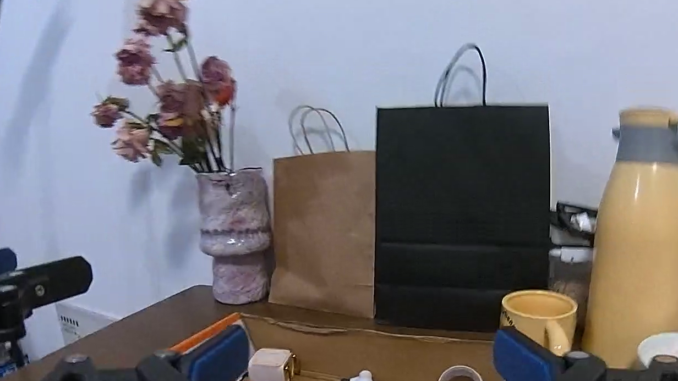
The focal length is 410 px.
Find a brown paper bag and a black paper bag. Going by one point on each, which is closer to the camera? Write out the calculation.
Brown paper bag: pixel (323, 233), depth ≈ 67.3 cm
Black paper bag: pixel (463, 217), depth ≈ 56.1 cm
Depths: 56.1 < 67.3
Answer: black paper bag
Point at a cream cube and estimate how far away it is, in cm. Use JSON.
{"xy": [270, 366], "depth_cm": 42.2}
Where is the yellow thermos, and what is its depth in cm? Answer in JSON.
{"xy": [647, 239], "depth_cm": 37.5}
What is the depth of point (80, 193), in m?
0.959
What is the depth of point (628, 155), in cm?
40.3
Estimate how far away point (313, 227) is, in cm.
68.2
